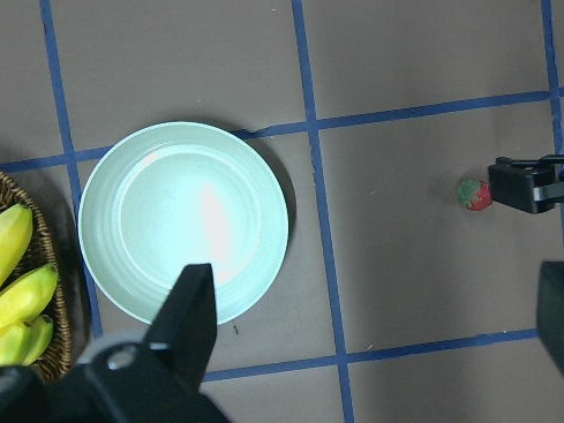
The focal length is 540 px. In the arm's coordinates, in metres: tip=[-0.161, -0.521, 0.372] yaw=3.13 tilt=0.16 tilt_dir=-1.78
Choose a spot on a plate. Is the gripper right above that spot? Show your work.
Plate: at (180, 195)
Spot straight below the gripper: (345, 167)
Offset right in the image: about -0.159 m
Offset up in the image: about -0.025 m
Image right, in the arm's axes = (cos(yaw), sin(yaw)) = (cos(3.13), sin(3.13)) = (-1.000, 0.012)
Image up, in the arm's axes = (-sin(yaw), cos(yaw)) = (-0.012, -1.000)
Move = offset right * image right + offset up * image up = -0.159 * (-1.000, 0.012) + (-0.025) * (-0.012, -1.000) = (0.159, 0.023) m
New position = tip + move = (-0.161, -0.521) + (0.159, 0.023) = (-0.002, -0.498) m
Length of the move = sqrt(0.159^2 + 0.023^2) = 0.161 m
Lined up (within 0.02 m)? 0.161 >= 0.02, so no
